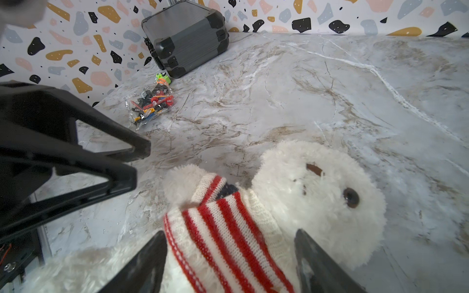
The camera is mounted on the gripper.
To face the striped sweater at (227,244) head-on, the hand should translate 1 mm left and 37 mm down.
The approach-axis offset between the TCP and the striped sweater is 21 mm.
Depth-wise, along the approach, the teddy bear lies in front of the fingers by 32 mm.
